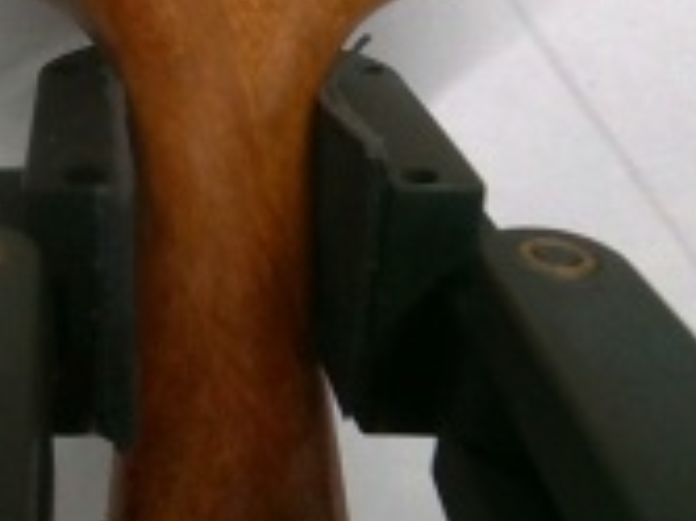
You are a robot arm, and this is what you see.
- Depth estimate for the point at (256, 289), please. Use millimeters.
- 95 millimeters
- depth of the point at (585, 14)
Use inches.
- 6 inches
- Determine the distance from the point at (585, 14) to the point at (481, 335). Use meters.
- 0.09 meters
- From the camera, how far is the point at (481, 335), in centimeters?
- 8 centimeters
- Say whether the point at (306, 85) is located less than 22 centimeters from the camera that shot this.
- yep
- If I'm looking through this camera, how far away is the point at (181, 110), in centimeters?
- 10 centimeters
